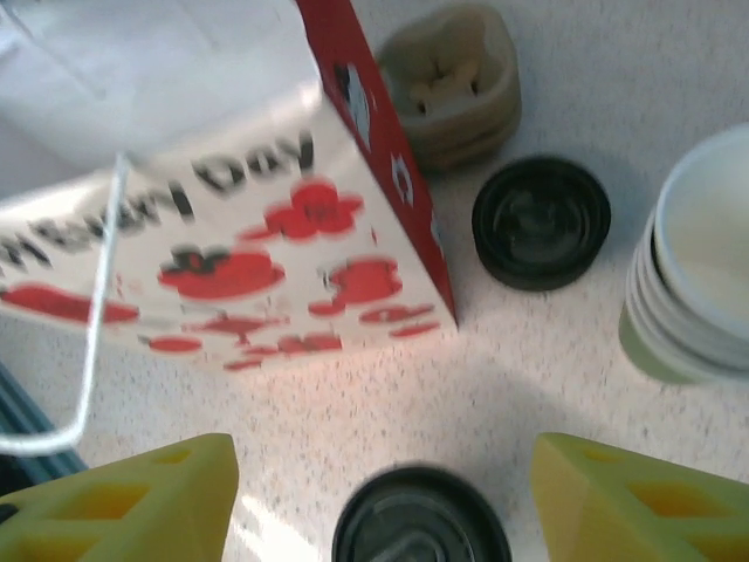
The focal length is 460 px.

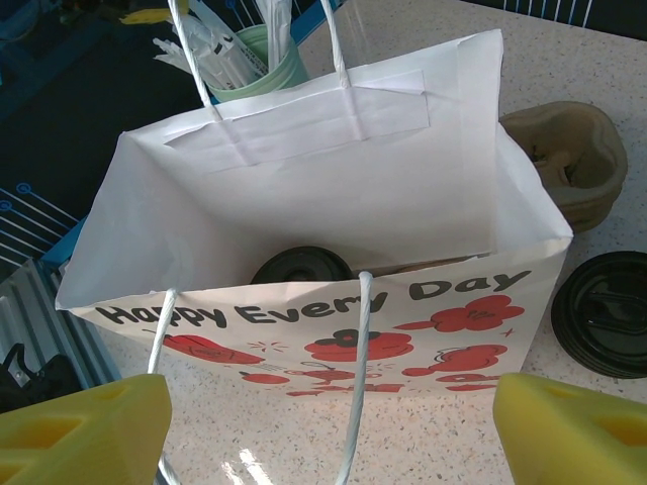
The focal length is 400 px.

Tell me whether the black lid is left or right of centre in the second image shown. Right
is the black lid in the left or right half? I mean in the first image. Right
